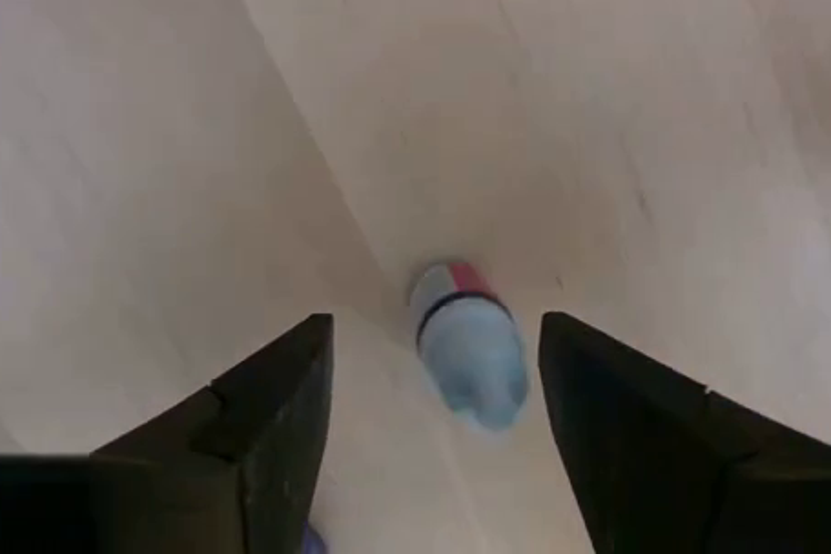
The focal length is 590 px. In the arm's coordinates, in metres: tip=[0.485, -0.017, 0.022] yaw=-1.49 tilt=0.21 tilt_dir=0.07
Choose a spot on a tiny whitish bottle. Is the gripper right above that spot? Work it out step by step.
Tiny whitish bottle: at (467, 345)
Spot straight below the gripper: (440, 334)
Offset right in the image ≈ 0.004 m
Offset up in the image ≈ 0.001 m
Image right, in the arm's axes = (cos(yaw), sin(yaw)) = (cos(-1.49), sin(-1.49)) = (0.081, -0.997)
Image up, in the arm's axes = (-sin(yaw), cos(yaw)) = (0.997, 0.081)
Move = offset right · image right + offset up · image up = 0.004 · (0.081, -0.997) + 0.001 · (0.997, 0.081) = (0.001, -0.004) m
Target = tip + move = (0.485, -0.017) + (0.001, -0.004) = (0.486, -0.021) m
Length of the move = √(0.001² + (-0.004)²) = 0.004 m
Lined up (within 0.02 m)? 0.004 < 0.02, so yes
